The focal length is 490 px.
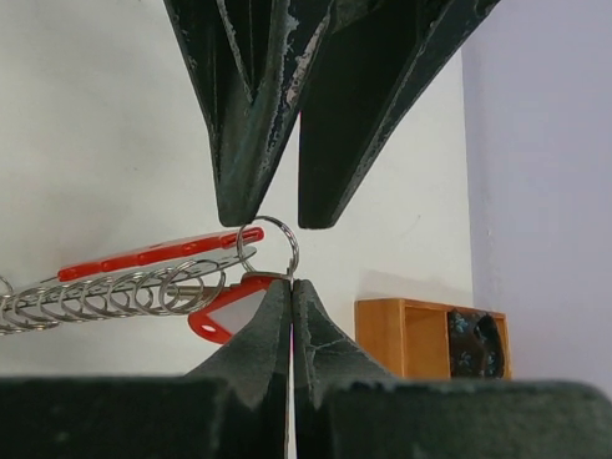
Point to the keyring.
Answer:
(150, 253)

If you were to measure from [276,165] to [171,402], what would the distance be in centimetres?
9.7

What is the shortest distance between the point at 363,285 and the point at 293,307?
0.35 meters

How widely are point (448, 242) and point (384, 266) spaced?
15.8 centimetres

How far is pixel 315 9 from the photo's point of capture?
0.336 ft

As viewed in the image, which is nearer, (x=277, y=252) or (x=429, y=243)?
(x=277, y=252)

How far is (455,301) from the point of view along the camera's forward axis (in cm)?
60.9

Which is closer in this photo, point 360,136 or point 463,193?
point 360,136

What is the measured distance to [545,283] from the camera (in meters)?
0.61

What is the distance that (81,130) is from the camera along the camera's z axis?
0.27 m

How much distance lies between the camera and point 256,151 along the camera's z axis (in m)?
0.12

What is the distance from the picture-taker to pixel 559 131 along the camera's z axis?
0.65m

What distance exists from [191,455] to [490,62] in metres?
0.81

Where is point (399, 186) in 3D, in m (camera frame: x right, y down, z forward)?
(0.104, -0.048, 0.543)

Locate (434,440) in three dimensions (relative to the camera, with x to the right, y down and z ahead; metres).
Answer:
(0.008, 0.014, 0.031)

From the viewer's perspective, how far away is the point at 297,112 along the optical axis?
11.8cm

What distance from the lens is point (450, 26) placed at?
4.67 inches

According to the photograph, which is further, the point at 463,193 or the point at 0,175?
the point at 463,193
